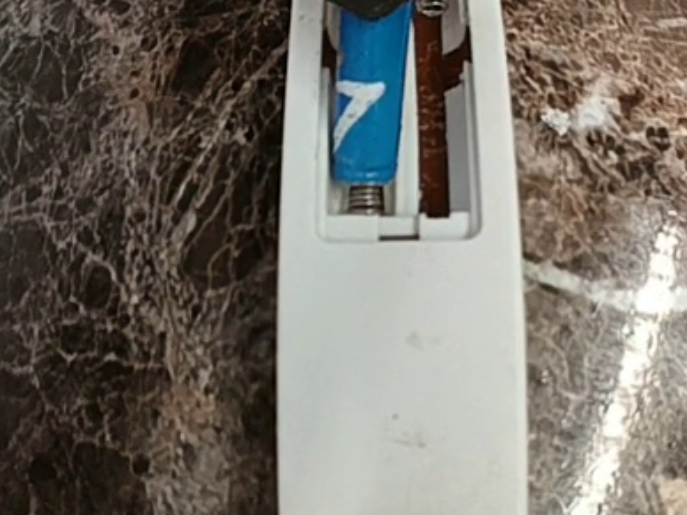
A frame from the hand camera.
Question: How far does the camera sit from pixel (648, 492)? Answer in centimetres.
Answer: about 9.6 cm

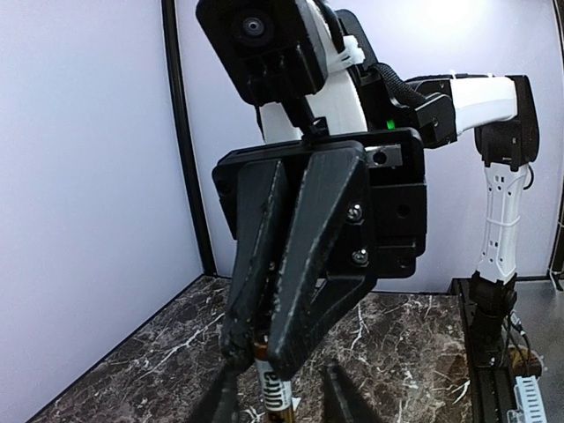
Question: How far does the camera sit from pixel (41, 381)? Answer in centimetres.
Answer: about 41.3 cm

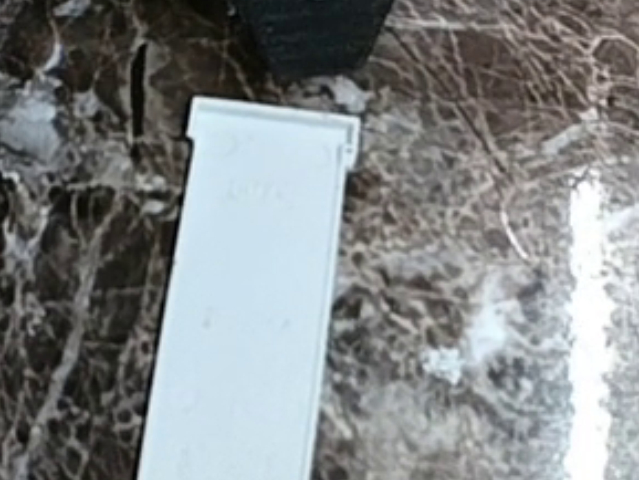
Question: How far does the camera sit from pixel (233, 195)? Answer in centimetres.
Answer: about 11.6 cm

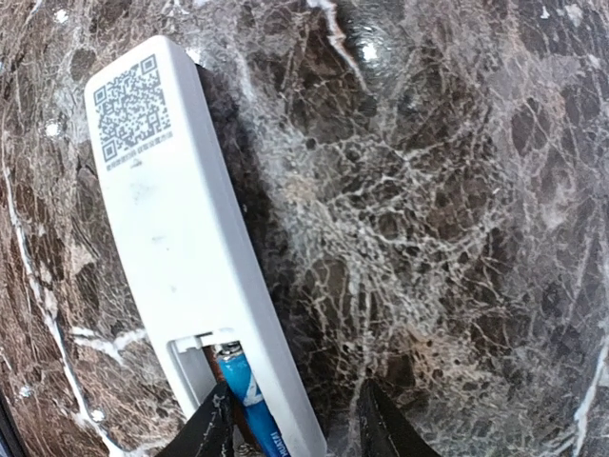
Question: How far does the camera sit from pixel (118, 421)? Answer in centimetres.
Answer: about 11.9 cm

